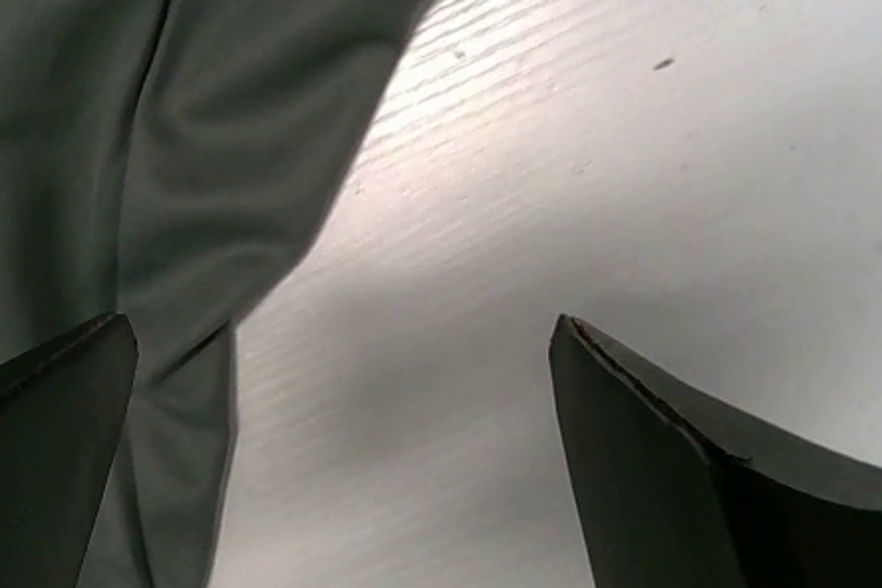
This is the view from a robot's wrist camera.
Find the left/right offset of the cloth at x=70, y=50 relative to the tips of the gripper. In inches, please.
Left by 2.7 inches
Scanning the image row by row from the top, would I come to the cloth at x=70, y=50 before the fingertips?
Yes
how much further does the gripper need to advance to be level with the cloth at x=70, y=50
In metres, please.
~0.078 metres
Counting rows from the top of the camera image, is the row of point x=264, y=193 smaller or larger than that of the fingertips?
Smaller
